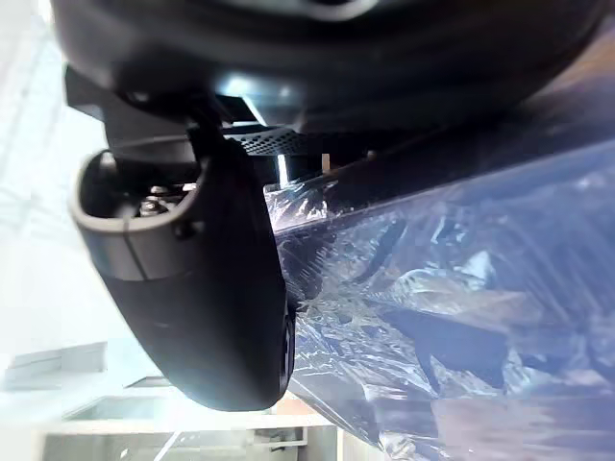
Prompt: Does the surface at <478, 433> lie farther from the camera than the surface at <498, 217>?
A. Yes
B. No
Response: A

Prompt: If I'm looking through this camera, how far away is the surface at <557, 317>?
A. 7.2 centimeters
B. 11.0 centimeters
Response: A

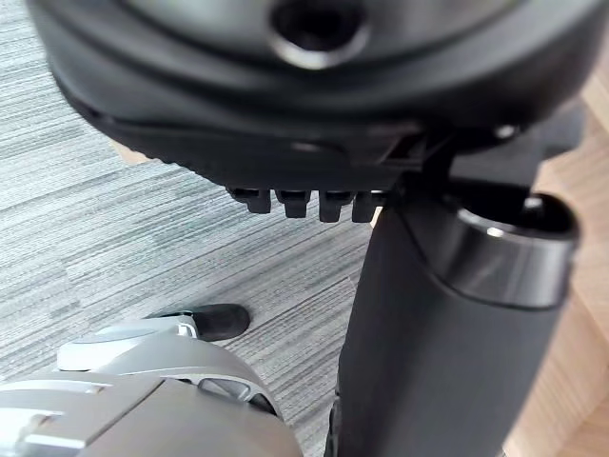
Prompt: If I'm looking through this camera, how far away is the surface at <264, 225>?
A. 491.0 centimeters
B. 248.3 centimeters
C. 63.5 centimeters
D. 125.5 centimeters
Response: C

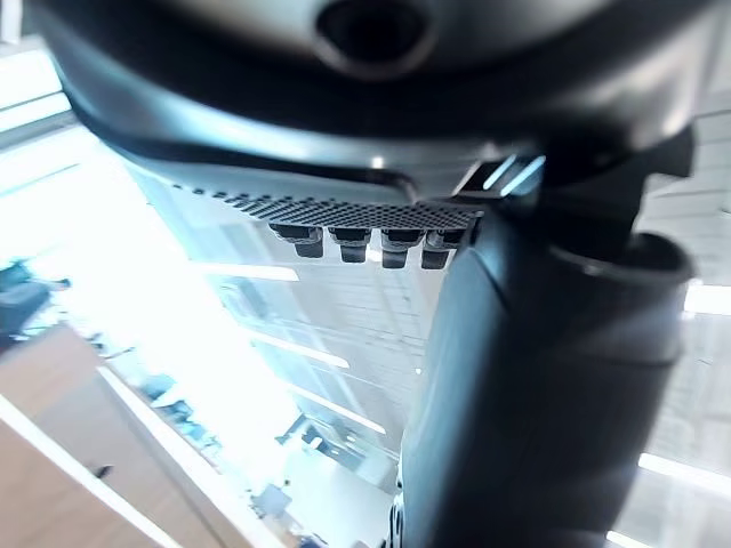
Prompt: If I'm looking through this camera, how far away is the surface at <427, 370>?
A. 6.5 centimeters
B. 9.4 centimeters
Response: A

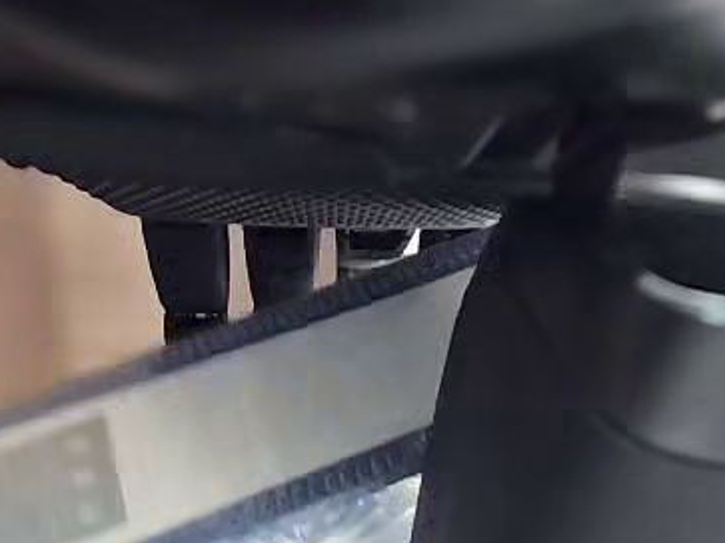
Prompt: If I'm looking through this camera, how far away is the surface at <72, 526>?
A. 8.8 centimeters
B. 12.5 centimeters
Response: A

